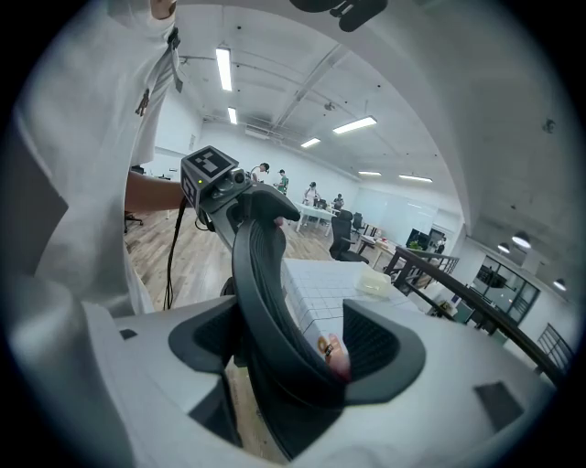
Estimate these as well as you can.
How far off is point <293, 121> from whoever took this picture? 4.11 meters.
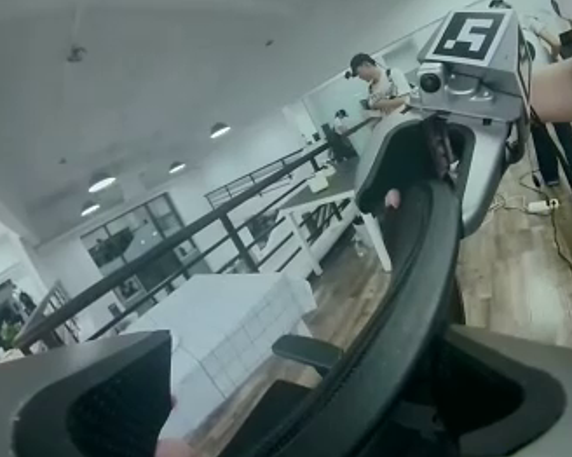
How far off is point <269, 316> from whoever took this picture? 0.97 meters.
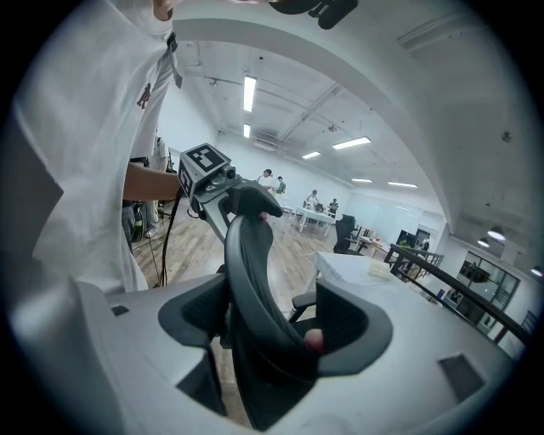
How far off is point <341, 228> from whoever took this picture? 2.35 meters.
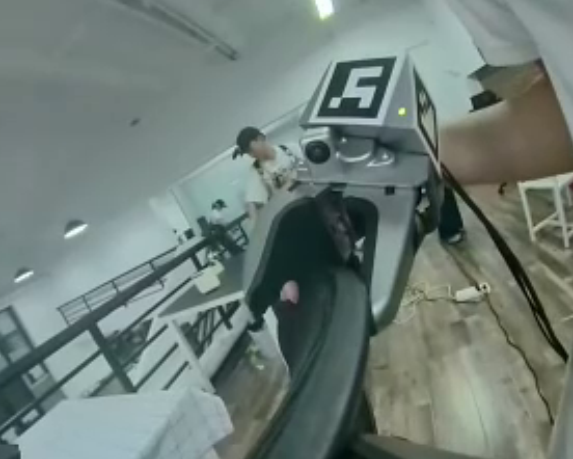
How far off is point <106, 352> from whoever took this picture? 1.58 meters.
